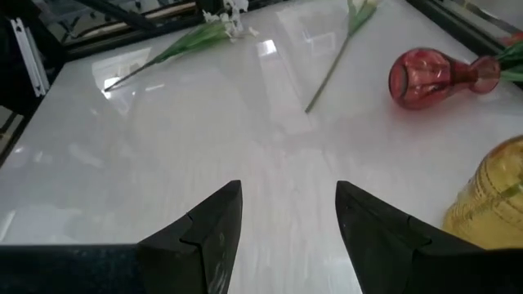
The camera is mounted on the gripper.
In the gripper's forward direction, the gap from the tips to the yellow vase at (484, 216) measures 5.7 cm.
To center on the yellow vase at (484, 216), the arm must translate right.
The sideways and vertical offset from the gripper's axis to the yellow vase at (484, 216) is 14.0 cm right and 5.2 cm down.
